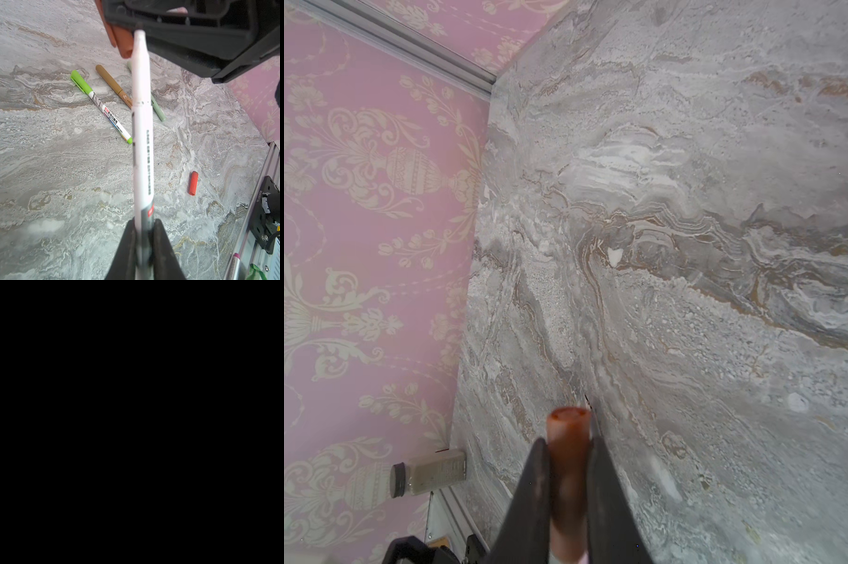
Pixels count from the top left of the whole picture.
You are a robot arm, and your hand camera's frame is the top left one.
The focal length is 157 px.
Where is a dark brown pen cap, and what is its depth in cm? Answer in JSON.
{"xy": [122, 41], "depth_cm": 9.3}
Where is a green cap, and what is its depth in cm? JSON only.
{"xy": [83, 83], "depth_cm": 24.8}
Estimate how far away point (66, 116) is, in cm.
22.4
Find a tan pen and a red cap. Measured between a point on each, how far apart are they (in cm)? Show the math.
Tan pen: pixel (113, 85), depth ≈ 28.1 cm
Red cap: pixel (193, 182), depth ≈ 29.4 cm
Gap across the image ≈ 22.1 cm
Depth gap = 29.4 - 28.1 = 1.3 cm
Distance = sqrt(gap across the image^2 + depth gap^2) = sqrt(22.1^2 + 1.3^2) = 22.1 cm
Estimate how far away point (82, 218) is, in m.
0.188
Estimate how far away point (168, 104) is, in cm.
35.6
